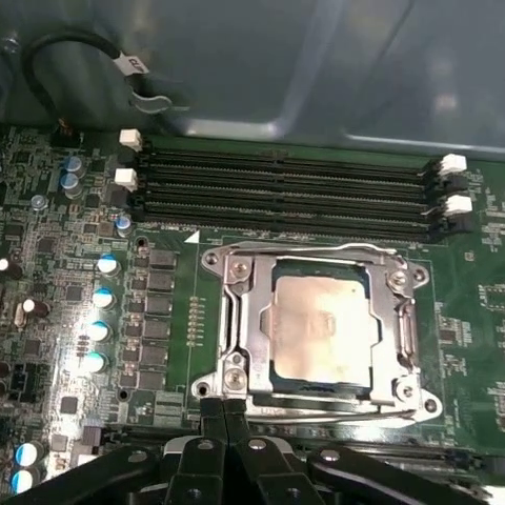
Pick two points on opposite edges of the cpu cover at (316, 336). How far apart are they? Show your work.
Actual size ~ 7.4 cm
Edge pixels: (315, 422), (319, 246)
Size in the image = sqrt((319 - 315)**2 + (422 - 246)**2) = 176 px
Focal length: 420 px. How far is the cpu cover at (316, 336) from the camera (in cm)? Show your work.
Depth = focal length * actual size / size in the image = 420 * 7.4 / 176 = 17.7 cm
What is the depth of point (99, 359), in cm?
16.6
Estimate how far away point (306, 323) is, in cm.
17.2
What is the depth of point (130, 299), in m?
0.181
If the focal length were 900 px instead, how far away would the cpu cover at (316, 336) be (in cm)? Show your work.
Depth = focal length * actual size / size in the image = 900 * 7.4 / 176 = 37.8 cm
